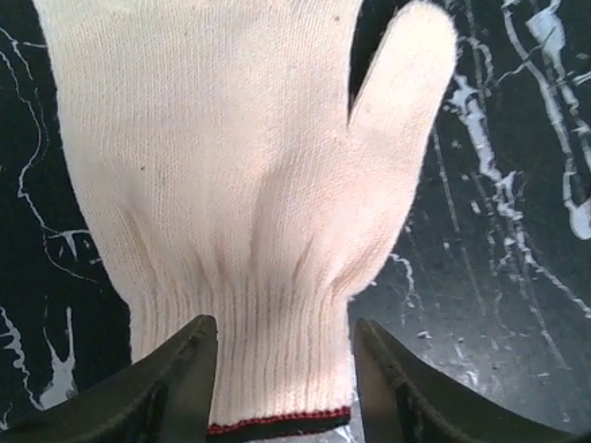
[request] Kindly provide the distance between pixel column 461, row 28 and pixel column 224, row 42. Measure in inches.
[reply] 3.6in.
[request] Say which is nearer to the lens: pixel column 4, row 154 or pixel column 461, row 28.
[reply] Pixel column 4, row 154.
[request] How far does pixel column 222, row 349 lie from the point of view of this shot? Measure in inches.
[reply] 6.7in.
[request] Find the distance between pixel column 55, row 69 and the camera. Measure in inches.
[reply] 6.8in.
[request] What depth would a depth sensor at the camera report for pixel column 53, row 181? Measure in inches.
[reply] 6.7in.
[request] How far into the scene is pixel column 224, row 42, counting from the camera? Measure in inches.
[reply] 7.2in.
